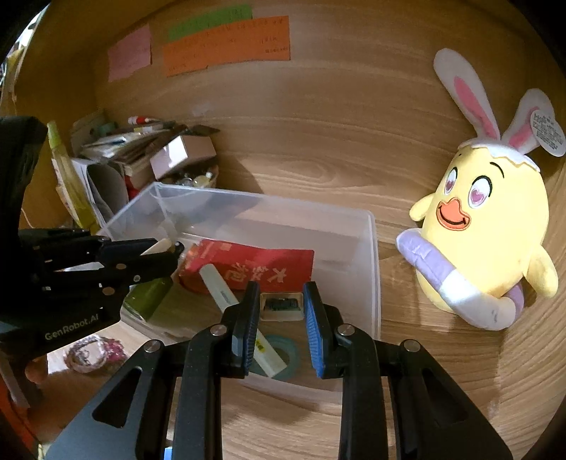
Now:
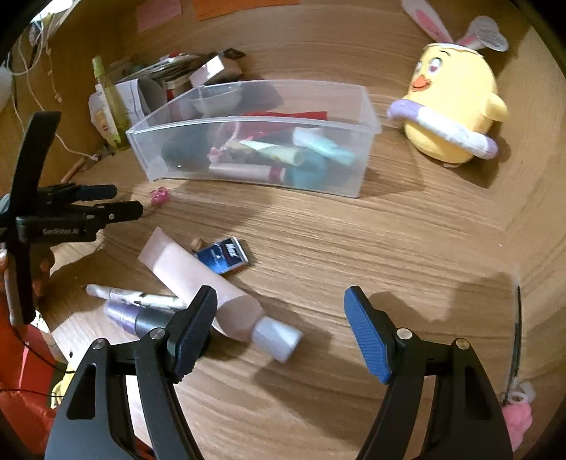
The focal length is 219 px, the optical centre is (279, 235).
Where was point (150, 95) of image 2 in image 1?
[107, 183]
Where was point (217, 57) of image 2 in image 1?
[180, 139]
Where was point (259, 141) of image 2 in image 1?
hidden
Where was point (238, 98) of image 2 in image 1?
[202, 209]
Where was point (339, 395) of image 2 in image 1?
out of view
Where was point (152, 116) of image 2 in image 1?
hidden
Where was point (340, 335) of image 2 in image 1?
out of view
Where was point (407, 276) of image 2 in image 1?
out of view
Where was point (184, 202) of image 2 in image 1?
hidden
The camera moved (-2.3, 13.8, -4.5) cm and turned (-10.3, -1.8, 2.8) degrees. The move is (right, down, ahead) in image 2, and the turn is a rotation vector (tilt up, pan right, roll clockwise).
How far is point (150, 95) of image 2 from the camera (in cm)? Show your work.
Match in image 1: (107, 183)
Lens distortion: too large to triangulate
Depth by eye ≈ 27.2 cm
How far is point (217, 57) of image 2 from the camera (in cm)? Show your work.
Match in image 1: (180, 139)
Lens distortion: too large to triangulate
Depth by eye ≈ 26.5 cm
